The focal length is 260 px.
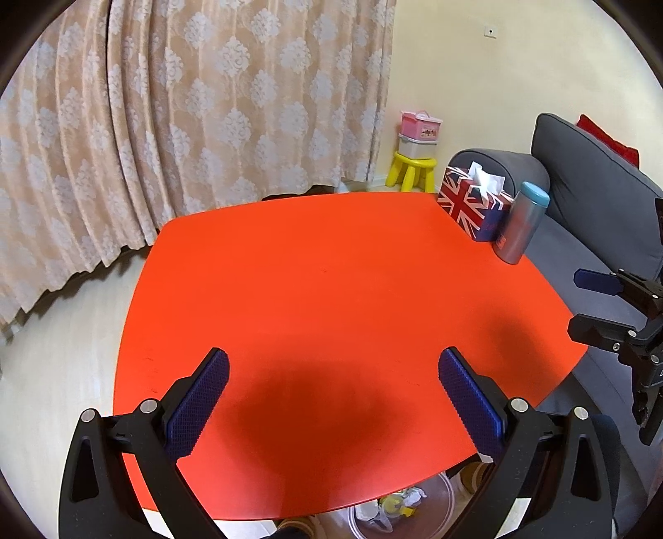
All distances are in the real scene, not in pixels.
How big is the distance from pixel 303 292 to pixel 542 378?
362 mm

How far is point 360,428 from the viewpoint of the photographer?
215mm

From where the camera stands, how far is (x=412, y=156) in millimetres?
1374

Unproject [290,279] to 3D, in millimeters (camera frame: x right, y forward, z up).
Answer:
(-61, 352, 2)

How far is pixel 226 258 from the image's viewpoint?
37.5 cm

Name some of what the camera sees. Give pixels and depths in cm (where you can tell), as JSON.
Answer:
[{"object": "glossy orange table", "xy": [332, 281], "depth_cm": 35.4}, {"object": "pale wood-look floor", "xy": [61, 353]}, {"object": "grey fabric sofa", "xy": [588, 187]}, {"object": "yellow plastic stool", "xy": [412, 170], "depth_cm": 144.5}, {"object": "cream wall", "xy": [497, 74]}]

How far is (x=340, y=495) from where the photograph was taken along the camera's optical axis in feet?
0.545

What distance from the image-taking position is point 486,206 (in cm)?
40.2

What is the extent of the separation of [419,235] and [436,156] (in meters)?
1.326

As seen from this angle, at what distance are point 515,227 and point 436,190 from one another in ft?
4.334

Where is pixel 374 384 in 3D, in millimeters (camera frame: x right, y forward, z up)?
(42, 250, -109)

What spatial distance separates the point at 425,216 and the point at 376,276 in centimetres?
23.5

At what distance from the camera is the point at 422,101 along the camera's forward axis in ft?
3.896

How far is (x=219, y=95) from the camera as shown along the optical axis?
2.383ft

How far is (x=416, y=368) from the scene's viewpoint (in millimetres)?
265

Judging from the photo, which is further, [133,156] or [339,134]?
[339,134]

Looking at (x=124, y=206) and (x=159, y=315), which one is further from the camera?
(x=124, y=206)

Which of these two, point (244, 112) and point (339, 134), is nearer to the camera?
point (244, 112)
